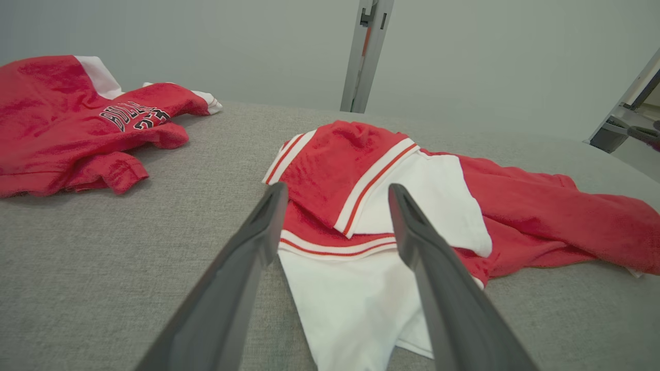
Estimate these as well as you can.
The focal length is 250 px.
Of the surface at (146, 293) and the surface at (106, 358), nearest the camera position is the surface at (106, 358).
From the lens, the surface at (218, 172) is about 24.2 cm away.
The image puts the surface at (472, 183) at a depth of 25.3 cm.
